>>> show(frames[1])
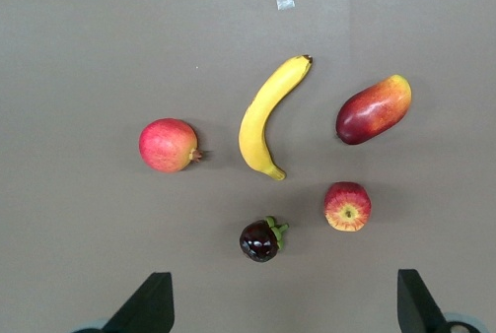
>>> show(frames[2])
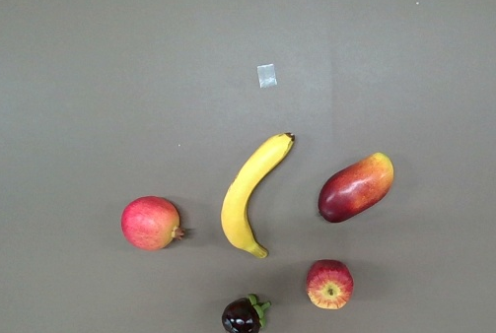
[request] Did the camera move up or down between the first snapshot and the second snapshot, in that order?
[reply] up
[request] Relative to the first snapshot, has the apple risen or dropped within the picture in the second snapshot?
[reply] dropped
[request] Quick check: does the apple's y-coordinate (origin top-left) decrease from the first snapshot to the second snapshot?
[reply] no
